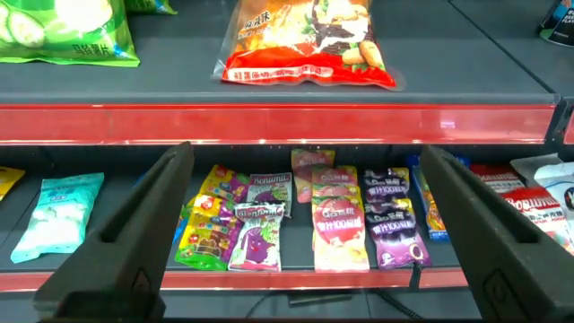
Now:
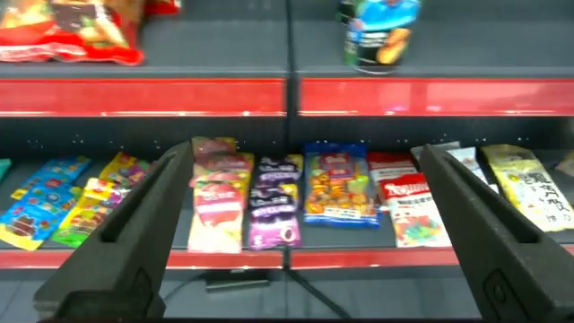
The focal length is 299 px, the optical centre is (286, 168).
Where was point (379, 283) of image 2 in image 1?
[460, 295]
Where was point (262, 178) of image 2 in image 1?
[371, 192]
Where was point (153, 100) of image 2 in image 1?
[417, 128]
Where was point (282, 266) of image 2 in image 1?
[408, 284]
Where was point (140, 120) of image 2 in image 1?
hidden
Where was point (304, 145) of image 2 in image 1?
[406, 158]
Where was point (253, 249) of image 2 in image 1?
[382, 268]
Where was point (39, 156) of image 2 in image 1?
[129, 169]
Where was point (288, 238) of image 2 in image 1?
[417, 256]
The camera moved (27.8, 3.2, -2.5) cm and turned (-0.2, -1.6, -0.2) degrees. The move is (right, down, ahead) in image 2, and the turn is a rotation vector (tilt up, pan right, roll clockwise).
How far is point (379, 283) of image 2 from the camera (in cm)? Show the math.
In image 1: (460, 295)
Lens distortion: small
Without the rotation = (460, 295) rotated by (0.2, 1.6, 0.2) degrees = (471, 297)
Shift in x = 471 − 379 = 92 px
Pixels from centre = 471 − 286 = 185 px
Depth = (focal length × move right − pixels from centre × move ahead) / shift = (299 × 27.8 − 185 × (-2.5)) / 92 = (8312.2 − (-462.5)) / 92 = 8774.7 / 92 = 95.4 cm
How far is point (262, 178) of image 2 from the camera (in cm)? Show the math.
In image 1: (371, 192)
Lens distortion: small
Without the rotation = (371, 192) rotated by (0.2, 1.6, 0.2) degrees = (380, 191)
Shift in x = 380 − 262 = 118 px
Pixels from centre = 380 − 286 = 94 px
Depth = (focal length × move right − pixels from centre × move ahead) / shift = (299 × 27.8 − 94 × (-2.5)) / 118 = (8312.2 − (-235)) / 118 = 8547.2 / 118 = 72.4 cm
